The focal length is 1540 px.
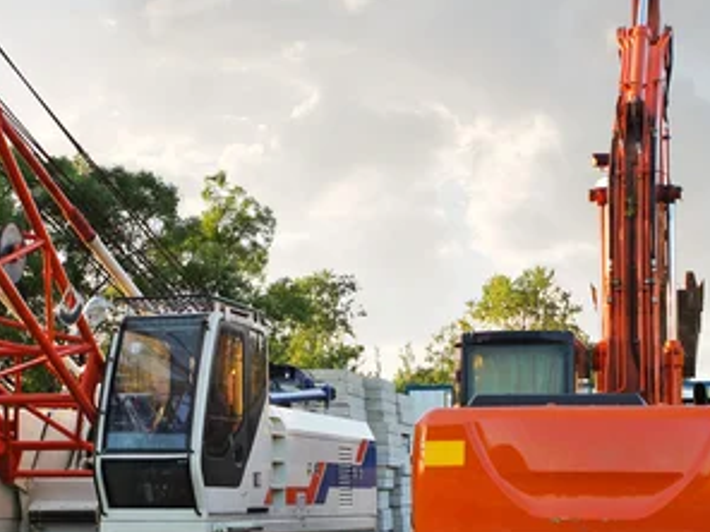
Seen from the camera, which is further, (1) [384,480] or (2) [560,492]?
(1) [384,480]

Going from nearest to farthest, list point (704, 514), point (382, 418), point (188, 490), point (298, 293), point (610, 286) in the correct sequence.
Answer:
point (704, 514) < point (188, 490) < point (610, 286) < point (382, 418) < point (298, 293)

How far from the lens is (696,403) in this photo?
1162 cm

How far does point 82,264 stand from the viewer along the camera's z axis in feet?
139

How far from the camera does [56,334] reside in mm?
14503

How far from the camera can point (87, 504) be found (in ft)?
46.4

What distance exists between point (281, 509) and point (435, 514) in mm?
3322

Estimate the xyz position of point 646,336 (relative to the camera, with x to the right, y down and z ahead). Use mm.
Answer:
(3089, 751, 16587)

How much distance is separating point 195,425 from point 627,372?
5.84 metres

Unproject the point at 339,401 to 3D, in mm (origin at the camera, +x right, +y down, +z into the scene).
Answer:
(-193, 1658, 18900)

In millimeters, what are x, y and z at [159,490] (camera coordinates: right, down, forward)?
(-1603, 1840, 12596)

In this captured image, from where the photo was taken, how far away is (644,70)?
18.1 m

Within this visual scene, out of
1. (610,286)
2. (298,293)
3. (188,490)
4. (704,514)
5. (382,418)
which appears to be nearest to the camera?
(704,514)

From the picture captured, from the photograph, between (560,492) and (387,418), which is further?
(387,418)

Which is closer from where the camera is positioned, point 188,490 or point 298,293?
point 188,490

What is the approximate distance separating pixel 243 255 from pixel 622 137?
34937mm

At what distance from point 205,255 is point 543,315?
1612 centimetres

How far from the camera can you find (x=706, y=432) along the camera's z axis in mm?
10715

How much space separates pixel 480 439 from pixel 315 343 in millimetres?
47556

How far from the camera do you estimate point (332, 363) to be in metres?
59.1

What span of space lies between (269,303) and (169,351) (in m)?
37.3

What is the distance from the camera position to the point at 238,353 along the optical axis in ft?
43.7

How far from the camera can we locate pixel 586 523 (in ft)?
35.2
